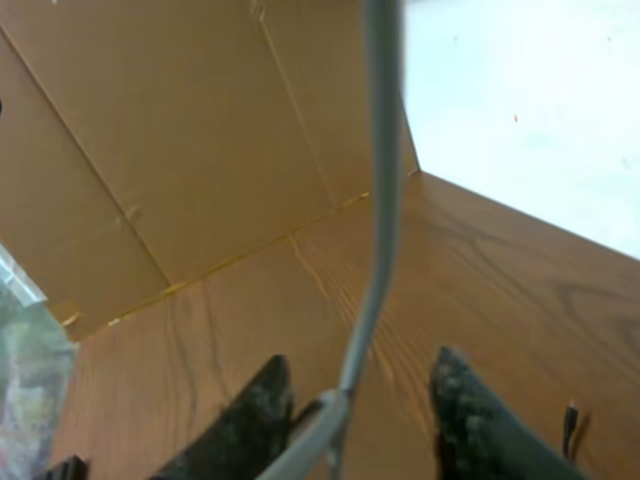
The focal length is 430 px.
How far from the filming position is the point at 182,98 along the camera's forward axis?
79.1 centimetres

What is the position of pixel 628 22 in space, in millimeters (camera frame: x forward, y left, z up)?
(398, -303, 214)

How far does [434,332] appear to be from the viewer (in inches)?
21.59

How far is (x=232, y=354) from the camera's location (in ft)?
2.190

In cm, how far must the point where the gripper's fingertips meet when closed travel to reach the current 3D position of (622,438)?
39.2

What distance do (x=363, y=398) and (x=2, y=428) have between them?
86.8 cm

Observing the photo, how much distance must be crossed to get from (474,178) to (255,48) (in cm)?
46.7

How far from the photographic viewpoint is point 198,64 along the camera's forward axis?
0.778m

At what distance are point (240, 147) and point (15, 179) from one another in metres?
0.384

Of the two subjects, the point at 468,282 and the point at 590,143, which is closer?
the point at 590,143

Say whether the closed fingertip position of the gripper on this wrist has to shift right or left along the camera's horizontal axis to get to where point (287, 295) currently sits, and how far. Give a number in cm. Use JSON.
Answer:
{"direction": "left", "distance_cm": 6.1}

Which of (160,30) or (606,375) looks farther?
(160,30)

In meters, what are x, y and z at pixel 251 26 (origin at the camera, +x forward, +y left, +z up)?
(0.776, 0.121, 0.381)

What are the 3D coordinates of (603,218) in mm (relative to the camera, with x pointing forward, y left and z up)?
(535, -369, 29)

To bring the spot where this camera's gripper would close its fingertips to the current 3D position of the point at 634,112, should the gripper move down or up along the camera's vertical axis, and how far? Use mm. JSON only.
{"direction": "up", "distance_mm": 170}

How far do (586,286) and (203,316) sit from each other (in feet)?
2.004

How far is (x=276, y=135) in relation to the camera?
2.839ft

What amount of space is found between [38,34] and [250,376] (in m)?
0.623

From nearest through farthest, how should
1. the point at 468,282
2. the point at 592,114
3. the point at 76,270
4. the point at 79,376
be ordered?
the point at 592,114
the point at 468,282
the point at 79,376
the point at 76,270

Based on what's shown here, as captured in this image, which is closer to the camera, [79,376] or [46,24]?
[46,24]

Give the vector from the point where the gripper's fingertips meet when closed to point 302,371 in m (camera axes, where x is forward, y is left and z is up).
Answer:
(0.483, 0.030, -0.140)

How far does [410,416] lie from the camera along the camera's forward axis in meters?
0.457

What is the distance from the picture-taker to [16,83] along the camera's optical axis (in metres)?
0.722

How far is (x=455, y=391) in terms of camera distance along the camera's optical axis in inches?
2.99

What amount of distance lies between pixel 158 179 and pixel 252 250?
0.236 metres

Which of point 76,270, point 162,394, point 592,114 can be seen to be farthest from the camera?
point 76,270

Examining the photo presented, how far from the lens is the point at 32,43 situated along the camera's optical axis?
2.317 ft
